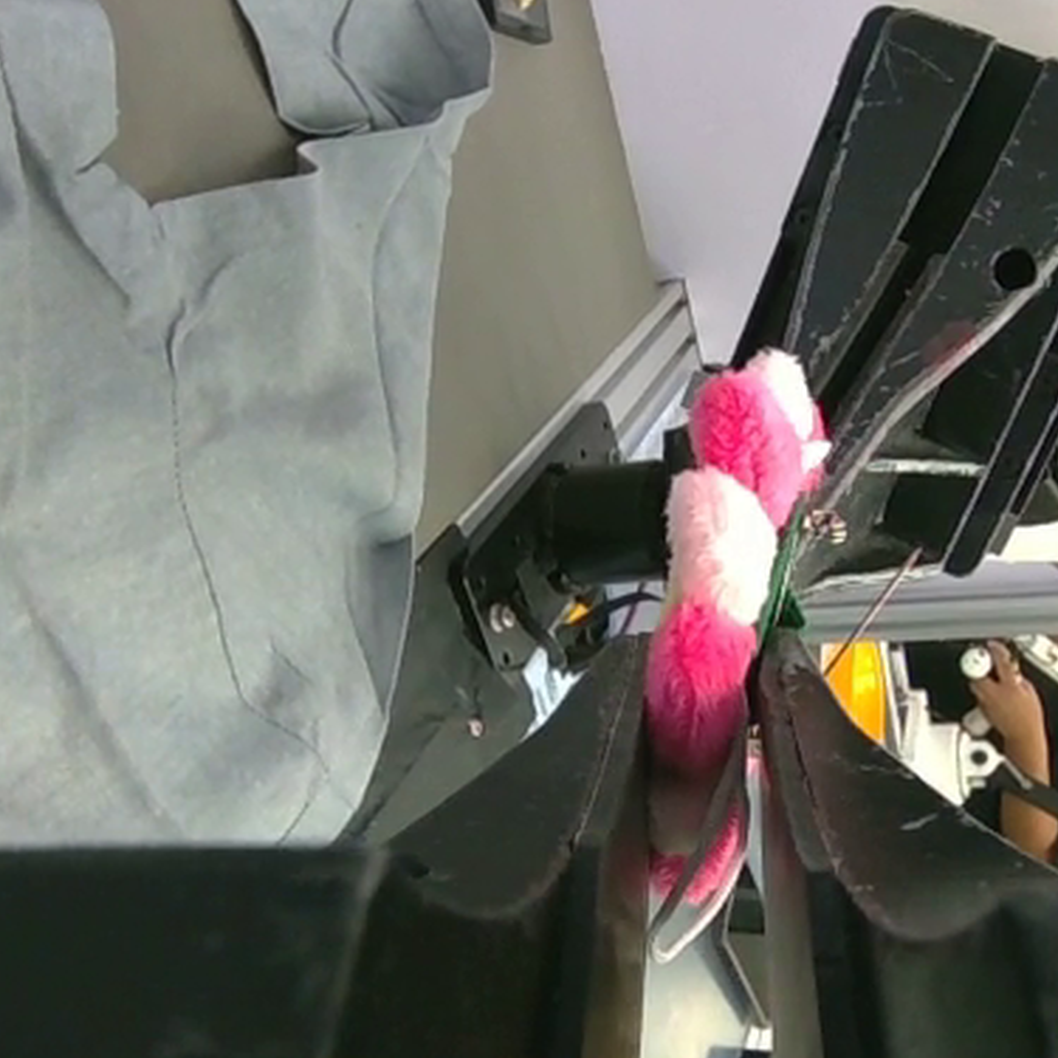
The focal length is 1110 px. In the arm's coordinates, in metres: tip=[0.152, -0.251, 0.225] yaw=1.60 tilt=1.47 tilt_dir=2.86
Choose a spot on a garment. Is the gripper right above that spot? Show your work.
Garment: pixel (7, 342)
Where the gripper would land: left of the picture
Gap right in the picture ~ 0.023 m
Gap up in the picture ~ 0.097 m
Picture right, in the arm's axes = (cos(yaw), sin(yaw)) = (cos(1.60), sin(1.60)) = (-0.029, 1.000)
Picture up, in the arm's axes = (-sin(yaw), cos(yaw)) = (-1.000, -0.029)
Move = gap right * picture right + gap up * picture up = 0.023 * (-0.029, 1.000) + 0.097 * (-1.000, -0.029) = (-0.098, 0.020) m
Target = tip + move = (0.152, -0.251) + (-0.098, 0.020) = (0.054, -0.231) m
Distance to move = sqrt((-0.098)**2 + 0.020**2) = 0.100 m
Lined up (within 0.02 m)? 0.100 >= 0.02, so no
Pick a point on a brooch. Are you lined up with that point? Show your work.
Brooch: pixel (729, 540)
Where the gripper would land: left of the picture
Gap right in the picture ~ -0.025 m (measured in the arm's xy plane; from this camera angle, the point appears right of the landing spot)
Gap up in the picture ~ 0.007 m
Picture right, in the arm's axes = (cos(yaw), sin(yaw)) = (cos(1.60), sin(1.60)) = (-0.029, 1.000)
Picture up, in the arm's axes = (-sin(yaw), cos(yaw)) = (-1.000, -0.029)
Move = gap right * picture right + gap up * picture up = -0.025 * (-0.029, 1.000) + 0.007 * (-1.000, -0.029) = (-0.006, -0.025) m
Target = tip + move = (0.152, -0.251) + (-0.006, -0.025) = (0.146, -0.276) m
Distance to move = sqrt((-0.006)**2 + (-0.025)**2) = 0.026 m
Lined up (within 0.02 m)? 0.026 >= 0.02, so no
